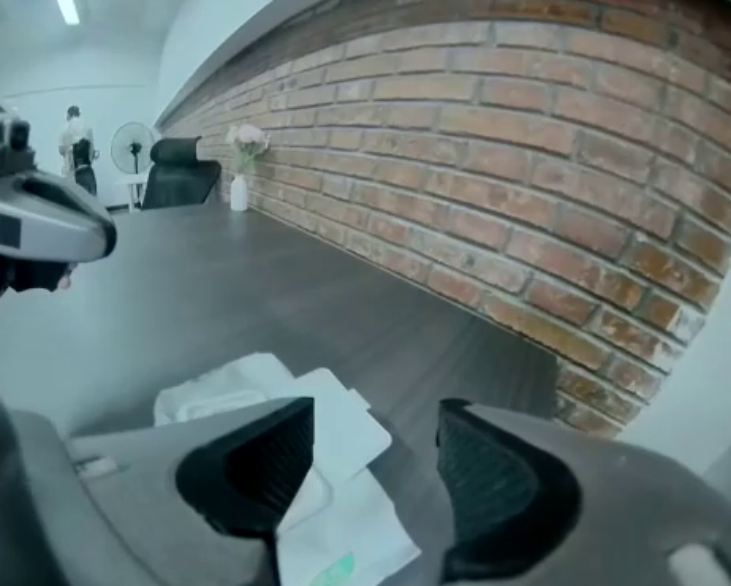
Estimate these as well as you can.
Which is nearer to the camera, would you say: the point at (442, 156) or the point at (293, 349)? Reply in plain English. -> In the depth comparison of the point at (442, 156) and the point at (293, 349), the closer one is the point at (293, 349).
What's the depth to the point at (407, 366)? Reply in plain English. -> The camera sees the point at (407, 366) at a depth of 28.7 cm.
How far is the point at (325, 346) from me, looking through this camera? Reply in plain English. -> Measured from the camera, the point at (325, 346) is 29.6 cm away.
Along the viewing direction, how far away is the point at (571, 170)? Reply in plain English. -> The distance between the lens and the point at (571, 170) is 25.8 cm.
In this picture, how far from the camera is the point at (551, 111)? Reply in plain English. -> The distance from the camera to the point at (551, 111) is 24.6 cm.
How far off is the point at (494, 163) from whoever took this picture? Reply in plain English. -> The distance from the camera to the point at (494, 163) is 33.3 cm.
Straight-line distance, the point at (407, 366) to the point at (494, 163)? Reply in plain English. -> The point at (407, 366) and the point at (494, 163) are 35.0 cm apart.
